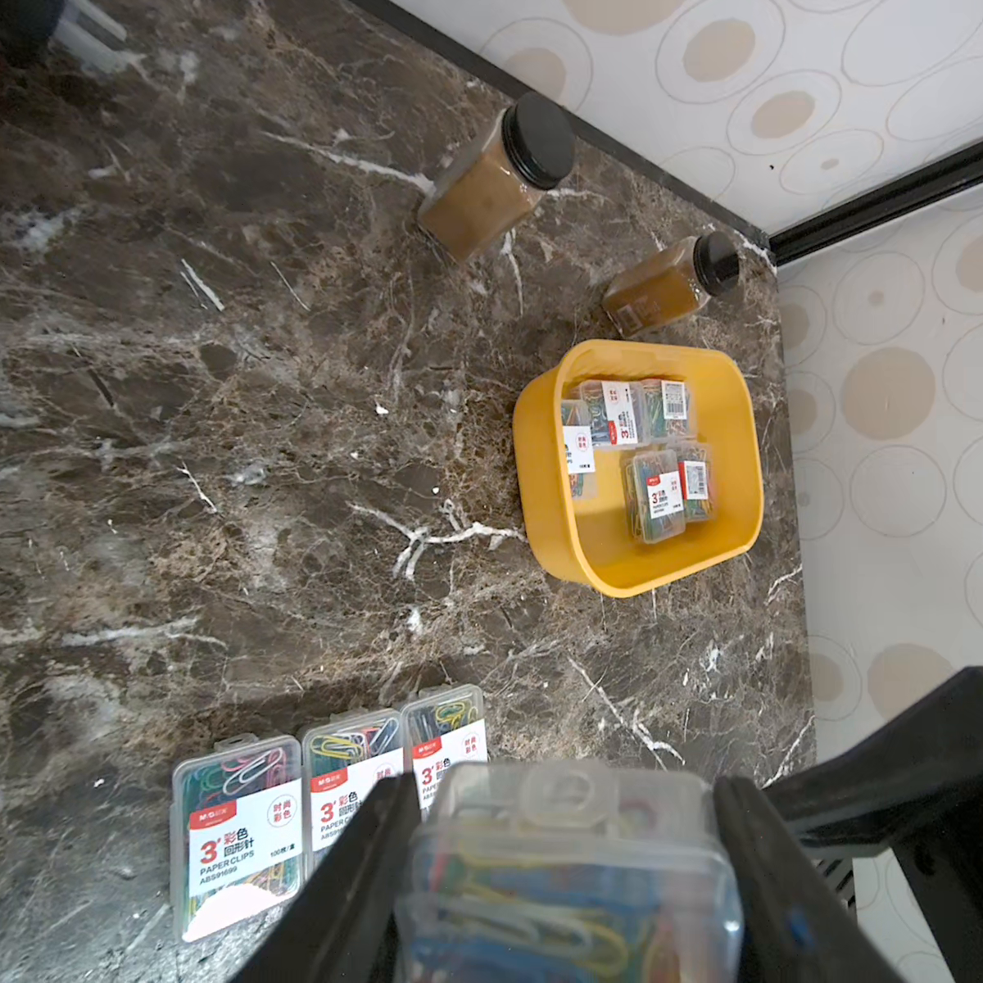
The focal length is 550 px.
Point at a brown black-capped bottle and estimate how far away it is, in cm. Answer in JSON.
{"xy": [512, 165], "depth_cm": 29.9}
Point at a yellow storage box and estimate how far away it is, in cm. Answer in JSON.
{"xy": [566, 541], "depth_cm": 34.8}
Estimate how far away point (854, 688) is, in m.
0.707
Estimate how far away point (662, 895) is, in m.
0.073
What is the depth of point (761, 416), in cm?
64.8
